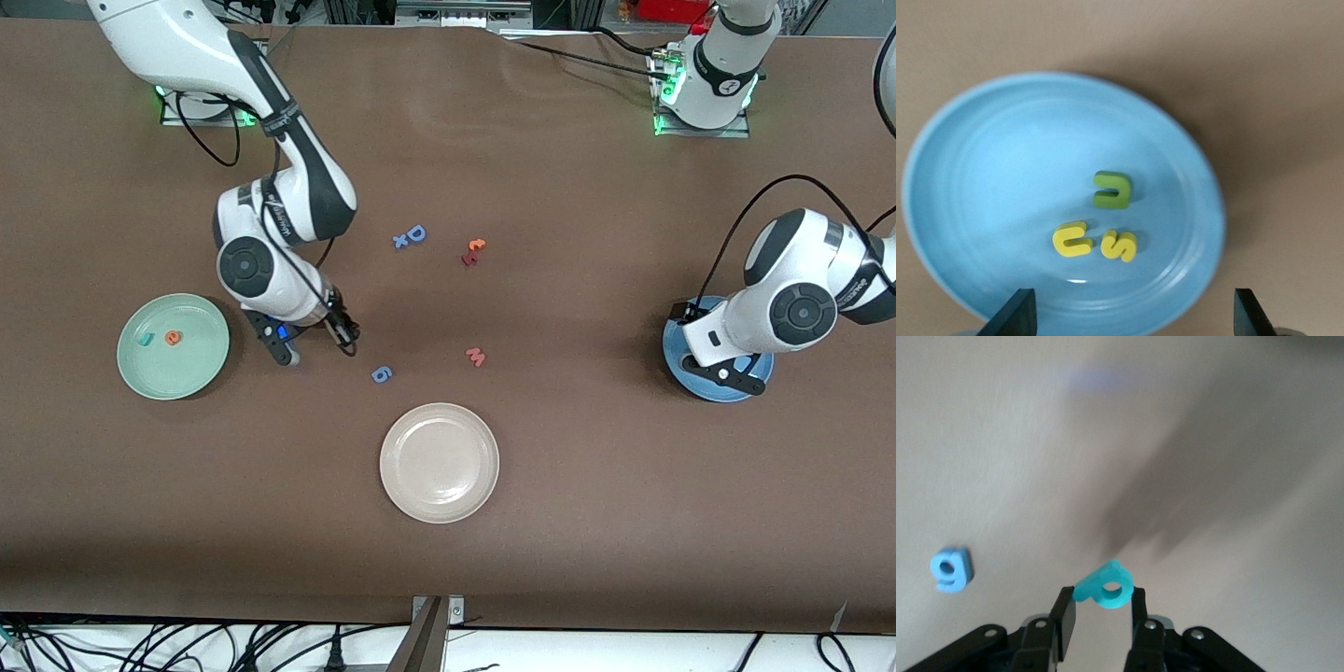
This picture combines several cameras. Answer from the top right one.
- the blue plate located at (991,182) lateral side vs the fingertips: left
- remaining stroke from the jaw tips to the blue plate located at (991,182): 0.058 m
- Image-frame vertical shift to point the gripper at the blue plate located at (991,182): up
